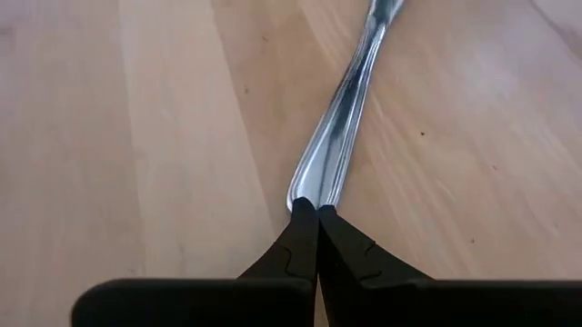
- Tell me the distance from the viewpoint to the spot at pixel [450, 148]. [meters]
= 0.125
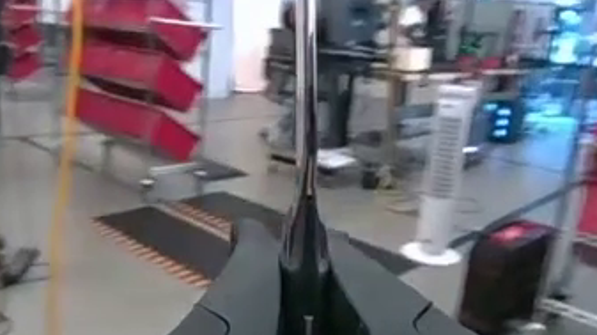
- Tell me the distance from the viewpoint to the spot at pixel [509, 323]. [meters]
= 2.241
